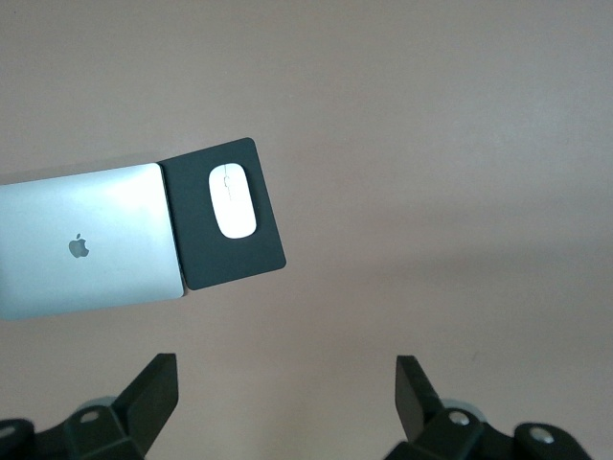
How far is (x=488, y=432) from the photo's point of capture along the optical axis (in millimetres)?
104

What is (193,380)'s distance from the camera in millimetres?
608

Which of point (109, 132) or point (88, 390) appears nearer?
point (109, 132)

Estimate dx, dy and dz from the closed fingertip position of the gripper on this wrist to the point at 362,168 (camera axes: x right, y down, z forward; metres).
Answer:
(0.091, -0.163, 0.402)

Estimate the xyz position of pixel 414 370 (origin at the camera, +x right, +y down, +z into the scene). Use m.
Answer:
(0.038, 0.050, 0.136)

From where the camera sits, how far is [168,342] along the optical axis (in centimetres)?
60.0

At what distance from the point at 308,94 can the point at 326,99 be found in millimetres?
27

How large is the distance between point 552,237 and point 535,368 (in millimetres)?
217

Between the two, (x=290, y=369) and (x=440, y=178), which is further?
(x=290, y=369)

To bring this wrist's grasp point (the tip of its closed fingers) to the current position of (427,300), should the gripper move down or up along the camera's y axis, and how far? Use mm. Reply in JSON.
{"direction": "down", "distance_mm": 43}

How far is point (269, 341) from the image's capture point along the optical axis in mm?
599

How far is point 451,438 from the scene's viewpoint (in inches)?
3.79

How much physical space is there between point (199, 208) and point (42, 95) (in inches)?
11.38

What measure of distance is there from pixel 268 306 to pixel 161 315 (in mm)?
174

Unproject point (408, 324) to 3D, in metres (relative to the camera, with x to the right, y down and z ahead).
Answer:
(0.159, 0.145, 0.595)

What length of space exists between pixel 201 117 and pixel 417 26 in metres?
0.347

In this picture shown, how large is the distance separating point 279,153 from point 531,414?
593mm

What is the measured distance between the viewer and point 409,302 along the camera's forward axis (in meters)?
0.591

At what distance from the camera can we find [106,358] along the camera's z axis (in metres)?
0.604

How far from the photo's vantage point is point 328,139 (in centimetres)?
56.2

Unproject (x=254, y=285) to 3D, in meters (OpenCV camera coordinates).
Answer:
(-0.087, 0.081, 0.588)

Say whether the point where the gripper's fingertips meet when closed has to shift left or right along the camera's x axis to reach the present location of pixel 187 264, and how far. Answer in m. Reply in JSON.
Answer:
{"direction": "left", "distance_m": 0.182}

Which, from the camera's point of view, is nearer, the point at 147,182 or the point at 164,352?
the point at 147,182

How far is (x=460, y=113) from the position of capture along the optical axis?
55.7cm

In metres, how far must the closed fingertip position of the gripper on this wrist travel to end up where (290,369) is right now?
0.468
